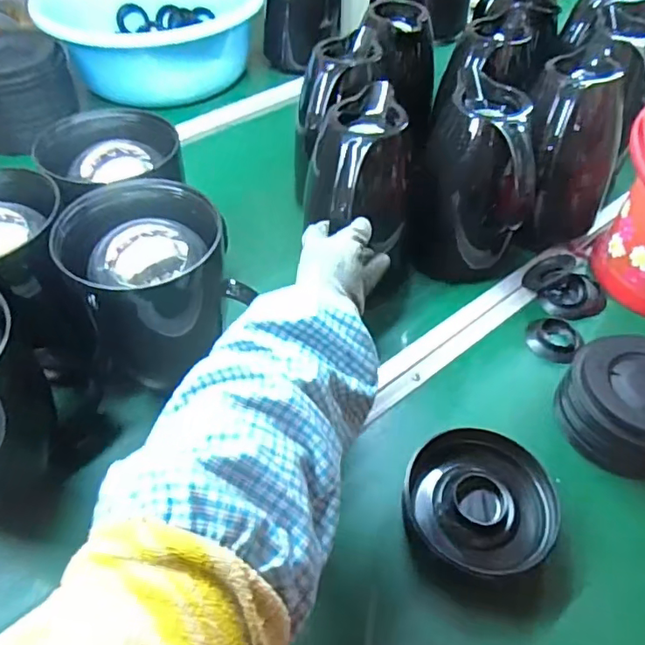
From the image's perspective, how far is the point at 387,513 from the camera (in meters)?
0.472

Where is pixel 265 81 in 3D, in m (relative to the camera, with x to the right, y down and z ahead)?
(-0.109, -0.460, 1.038)

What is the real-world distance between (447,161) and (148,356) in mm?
368

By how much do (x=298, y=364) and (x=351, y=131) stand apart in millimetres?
290

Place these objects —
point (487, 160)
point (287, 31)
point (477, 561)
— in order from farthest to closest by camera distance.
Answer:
point (287, 31), point (487, 160), point (477, 561)

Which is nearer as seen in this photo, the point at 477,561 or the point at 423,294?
the point at 477,561

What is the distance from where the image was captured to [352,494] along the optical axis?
0.473 meters

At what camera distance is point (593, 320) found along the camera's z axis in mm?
622

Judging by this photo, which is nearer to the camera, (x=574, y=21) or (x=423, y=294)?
(x=423, y=294)

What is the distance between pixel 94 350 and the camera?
49.9 centimetres

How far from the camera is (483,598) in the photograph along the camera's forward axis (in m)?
0.438

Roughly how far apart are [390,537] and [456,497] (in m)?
0.066

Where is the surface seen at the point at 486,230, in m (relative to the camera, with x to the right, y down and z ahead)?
(0.187, -0.105, 0.621)

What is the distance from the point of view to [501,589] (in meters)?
0.440

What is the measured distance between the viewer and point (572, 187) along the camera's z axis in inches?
25.61

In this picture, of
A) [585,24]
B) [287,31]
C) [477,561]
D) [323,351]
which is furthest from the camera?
[287,31]

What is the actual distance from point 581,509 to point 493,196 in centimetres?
32.8

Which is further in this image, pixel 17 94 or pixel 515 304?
pixel 17 94

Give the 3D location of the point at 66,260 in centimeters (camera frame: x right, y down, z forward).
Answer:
(-20.6, -5.0, 43.9)

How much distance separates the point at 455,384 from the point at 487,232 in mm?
184

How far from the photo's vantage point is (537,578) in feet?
1.441

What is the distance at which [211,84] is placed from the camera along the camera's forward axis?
0.969m

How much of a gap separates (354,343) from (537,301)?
0.351m
